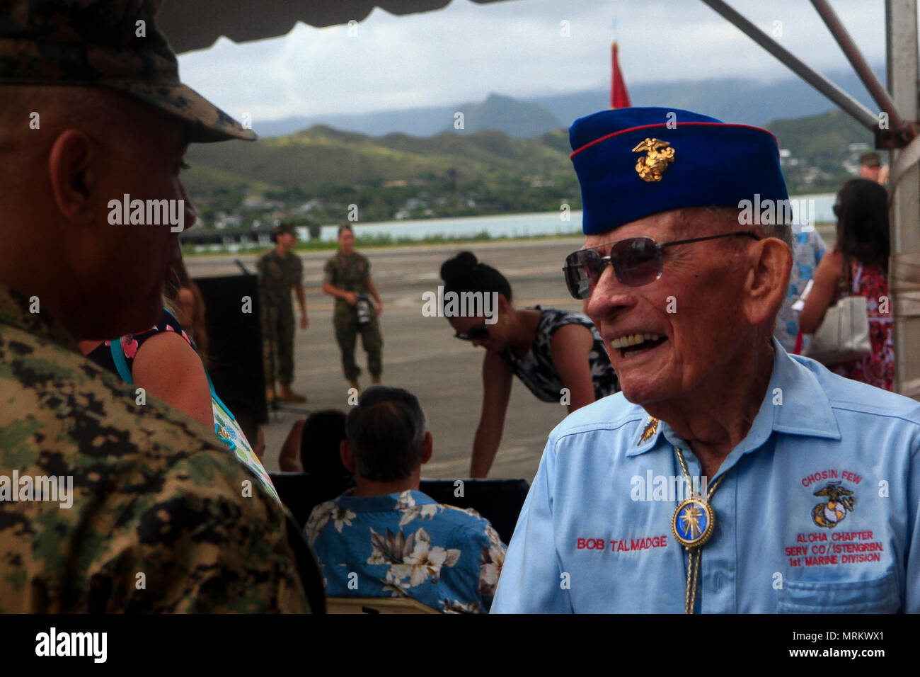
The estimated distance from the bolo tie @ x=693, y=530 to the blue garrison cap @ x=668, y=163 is 33 centimetres.
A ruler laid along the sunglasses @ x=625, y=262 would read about 18 centimetres.
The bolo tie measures 4 centimetres across.
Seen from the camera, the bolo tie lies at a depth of 126 centimetres.
